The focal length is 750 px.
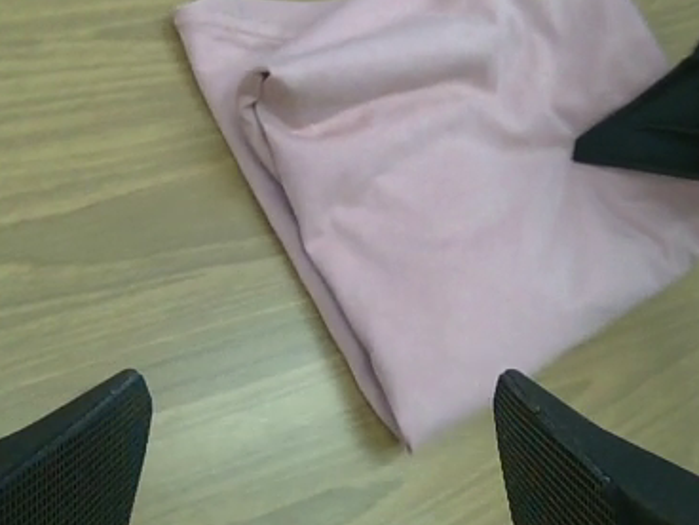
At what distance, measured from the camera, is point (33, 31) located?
1.131 feet

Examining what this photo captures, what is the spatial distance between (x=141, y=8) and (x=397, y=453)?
25.1 centimetres

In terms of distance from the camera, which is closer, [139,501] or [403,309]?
[139,501]

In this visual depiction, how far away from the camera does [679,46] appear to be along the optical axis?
0.551 m

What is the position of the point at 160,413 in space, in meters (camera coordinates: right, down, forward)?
(-0.080, 0.064, 0.311)

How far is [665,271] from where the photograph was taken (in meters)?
0.420

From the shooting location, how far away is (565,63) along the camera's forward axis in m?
0.420

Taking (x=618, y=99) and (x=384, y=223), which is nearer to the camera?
(x=384, y=223)

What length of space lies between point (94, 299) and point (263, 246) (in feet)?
0.271

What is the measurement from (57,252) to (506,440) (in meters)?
0.237

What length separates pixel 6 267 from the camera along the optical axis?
1.002 ft

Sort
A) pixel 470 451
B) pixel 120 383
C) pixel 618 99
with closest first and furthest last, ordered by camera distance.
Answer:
1. pixel 120 383
2. pixel 470 451
3. pixel 618 99

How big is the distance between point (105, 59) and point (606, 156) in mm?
267

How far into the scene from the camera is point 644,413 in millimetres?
423

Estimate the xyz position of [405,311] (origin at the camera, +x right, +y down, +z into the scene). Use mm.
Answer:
(26, 22, 343)

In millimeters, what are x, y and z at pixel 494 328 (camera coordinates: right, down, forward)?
(70, 32, 360)

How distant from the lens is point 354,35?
36.8cm

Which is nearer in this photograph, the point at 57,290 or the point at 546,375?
the point at 57,290

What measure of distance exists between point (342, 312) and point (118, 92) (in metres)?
0.148

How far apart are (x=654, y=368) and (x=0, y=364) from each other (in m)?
0.351

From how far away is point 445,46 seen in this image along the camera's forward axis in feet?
1.230

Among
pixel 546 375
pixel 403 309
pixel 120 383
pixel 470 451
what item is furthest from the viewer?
pixel 546 375

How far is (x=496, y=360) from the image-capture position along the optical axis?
0.359m
